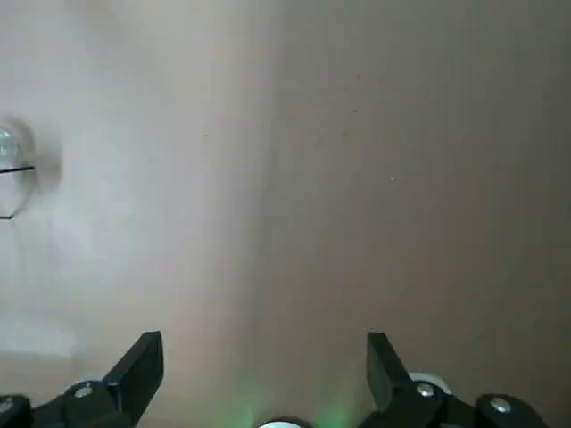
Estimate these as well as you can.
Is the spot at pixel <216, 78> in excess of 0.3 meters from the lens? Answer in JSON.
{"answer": true}
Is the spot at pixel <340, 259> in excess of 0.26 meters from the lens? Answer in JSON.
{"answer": true}
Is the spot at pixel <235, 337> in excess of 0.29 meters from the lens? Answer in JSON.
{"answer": true}
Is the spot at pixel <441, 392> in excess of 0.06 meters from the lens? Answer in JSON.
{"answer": true}
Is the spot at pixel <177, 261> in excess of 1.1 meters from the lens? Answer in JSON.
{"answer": false}
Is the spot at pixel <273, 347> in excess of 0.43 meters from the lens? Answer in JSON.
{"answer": true}
